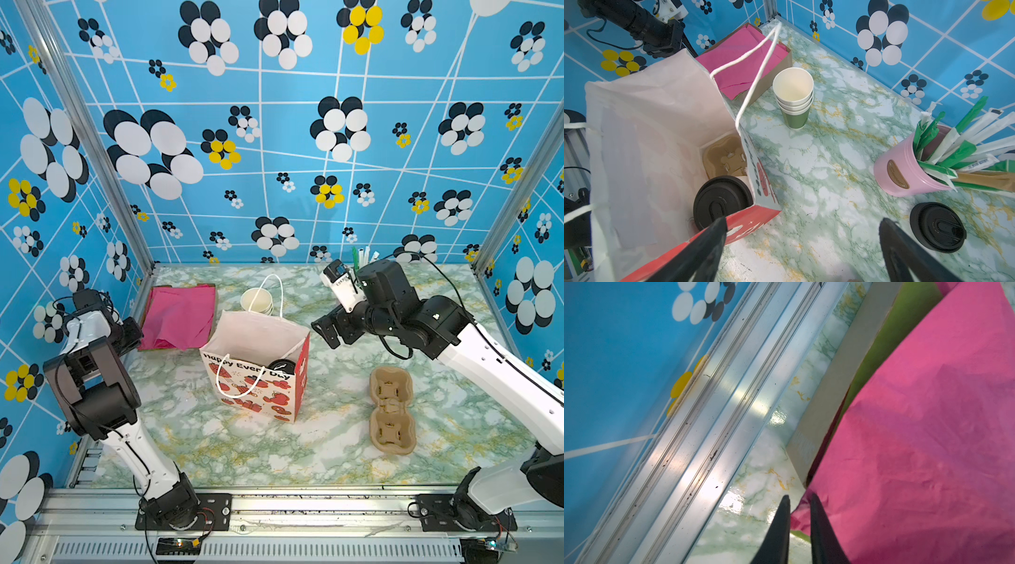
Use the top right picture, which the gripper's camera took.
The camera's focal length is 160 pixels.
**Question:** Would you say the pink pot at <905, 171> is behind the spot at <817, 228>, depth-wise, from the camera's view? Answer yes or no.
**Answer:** No

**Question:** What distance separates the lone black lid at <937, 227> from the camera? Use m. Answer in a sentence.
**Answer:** The range from the camera to the lone black lid at <937, 227> is 0.322 m.

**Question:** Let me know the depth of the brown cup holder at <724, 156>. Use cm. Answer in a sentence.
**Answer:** The brown cup holder at <724, 156> has a depth from the camera of 41.1 cm.

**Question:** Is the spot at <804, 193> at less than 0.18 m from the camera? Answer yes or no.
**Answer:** No

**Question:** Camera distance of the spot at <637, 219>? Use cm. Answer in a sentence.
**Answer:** Relative to the camera, the spot at <637, 219> sits at a depth of 15.3 cm.

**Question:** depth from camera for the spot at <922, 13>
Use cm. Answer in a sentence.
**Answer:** The estimated depth of the spot at <922, 13> from the camera is 36.9 cm.

